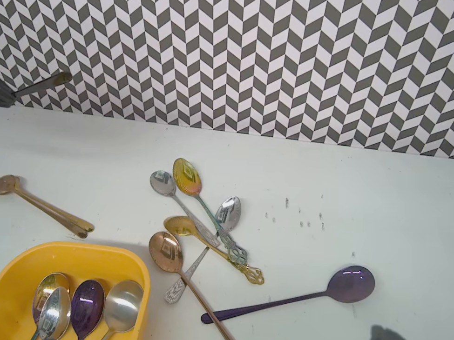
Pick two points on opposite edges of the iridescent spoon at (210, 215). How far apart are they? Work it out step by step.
Real size ≈ 18.7 cm
Edge pixels: (176, 160), (239, 263)
Size in the image = √((239 − 176)² + (263 − 160)²) = 121 px
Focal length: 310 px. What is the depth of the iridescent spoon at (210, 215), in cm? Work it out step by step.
Distance from the camera = focal length × real size ÷ size in the image = 310 × 18.7 ÷ 121 = 47.9 cm
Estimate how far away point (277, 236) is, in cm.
45.1
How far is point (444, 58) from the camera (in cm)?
46.8
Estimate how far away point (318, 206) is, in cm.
49.4
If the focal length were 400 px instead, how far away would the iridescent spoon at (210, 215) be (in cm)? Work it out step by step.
Distance from the camera = focal length × real size ÷ size in the image = 400 × 18.7 ÷ 121 = 61.8 cm
